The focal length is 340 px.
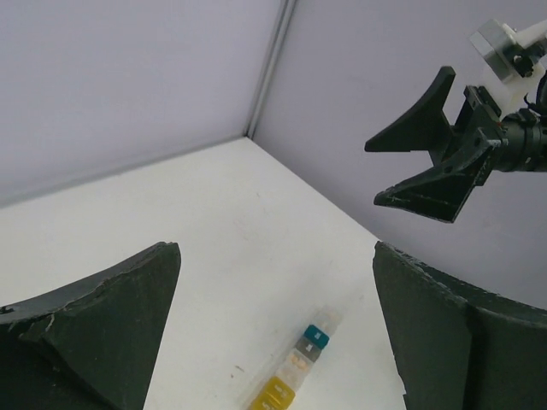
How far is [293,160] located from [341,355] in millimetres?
558

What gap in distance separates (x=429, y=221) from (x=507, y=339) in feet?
2.60

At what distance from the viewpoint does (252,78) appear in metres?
0.89

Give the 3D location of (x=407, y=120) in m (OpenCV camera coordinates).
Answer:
(0.152, -0.101, 0.381)

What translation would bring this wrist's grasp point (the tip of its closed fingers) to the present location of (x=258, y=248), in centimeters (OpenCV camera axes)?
(-3.1, 6.4, 53.0)

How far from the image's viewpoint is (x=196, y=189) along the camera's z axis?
75.5 cm

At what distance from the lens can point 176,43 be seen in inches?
25.78

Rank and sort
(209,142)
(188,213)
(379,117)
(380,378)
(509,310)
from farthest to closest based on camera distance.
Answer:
(209,142), (379,117), (188,213), (380,378), (509,310)

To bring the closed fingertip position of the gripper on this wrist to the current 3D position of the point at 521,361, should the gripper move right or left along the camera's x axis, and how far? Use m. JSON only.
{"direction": "right", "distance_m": 0.043}

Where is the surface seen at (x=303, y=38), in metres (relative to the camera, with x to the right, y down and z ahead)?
(0.073, -0.417, 0.814)

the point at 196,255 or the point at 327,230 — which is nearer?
the point at 196,255

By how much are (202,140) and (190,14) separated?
1.051 ft

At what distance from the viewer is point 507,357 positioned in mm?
61

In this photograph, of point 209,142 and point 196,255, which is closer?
point 196,255

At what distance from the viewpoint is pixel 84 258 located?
0.55 metres

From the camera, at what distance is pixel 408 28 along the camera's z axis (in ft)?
2.21

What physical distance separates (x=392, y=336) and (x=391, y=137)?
0.32 metres

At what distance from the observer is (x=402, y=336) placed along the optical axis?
112mm

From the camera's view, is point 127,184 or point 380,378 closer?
point 380,378

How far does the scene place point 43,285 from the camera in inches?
19.45

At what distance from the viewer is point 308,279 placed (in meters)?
0.66

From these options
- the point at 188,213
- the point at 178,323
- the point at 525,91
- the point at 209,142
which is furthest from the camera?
the point at 209,142

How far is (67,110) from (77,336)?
0.62 m

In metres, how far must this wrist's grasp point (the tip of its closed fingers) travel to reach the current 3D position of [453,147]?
0.29

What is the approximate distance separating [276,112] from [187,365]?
68.9 cm

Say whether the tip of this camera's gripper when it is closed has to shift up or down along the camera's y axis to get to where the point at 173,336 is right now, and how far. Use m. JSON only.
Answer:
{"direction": "down", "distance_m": 0.173}

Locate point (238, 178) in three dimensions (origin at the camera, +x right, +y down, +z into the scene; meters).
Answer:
(-0.088, -0.072, 0.828)
